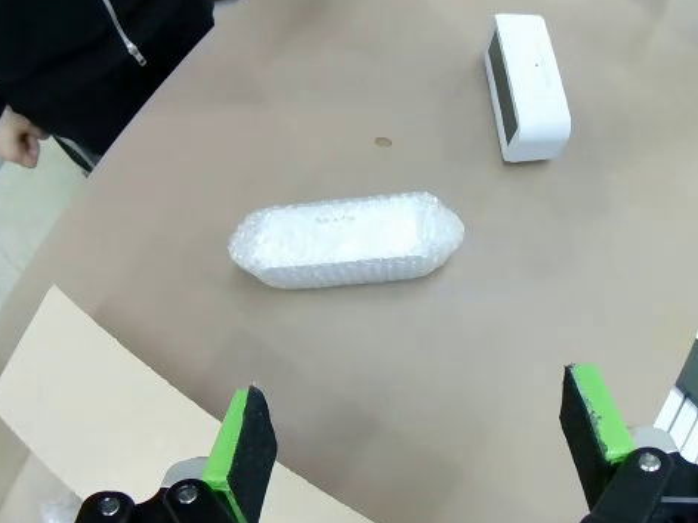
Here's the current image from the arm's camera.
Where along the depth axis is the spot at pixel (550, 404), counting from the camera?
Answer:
The spot at pixel (550, 404) appears at a camera distance of 16.9 inches.
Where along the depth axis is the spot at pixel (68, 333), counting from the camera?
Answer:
The spot at pixel (68, 333) appears at a camera distance of 14.4 inches.
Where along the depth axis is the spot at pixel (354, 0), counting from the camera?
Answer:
The spot at pixel (354, 0) appears at a camera distance of 21.4 inches.
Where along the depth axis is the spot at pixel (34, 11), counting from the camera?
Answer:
The spot at pixel (34, 11) appears at a camera distance of 17.4 inches.
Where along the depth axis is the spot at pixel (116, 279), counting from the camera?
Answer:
The spot at pixel (116, 279) appears at a camera distance of 19.1 inches.
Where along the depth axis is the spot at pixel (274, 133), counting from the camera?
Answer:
The spot at pixel (274, 133) appears at a camera distance of 20.0 inches.
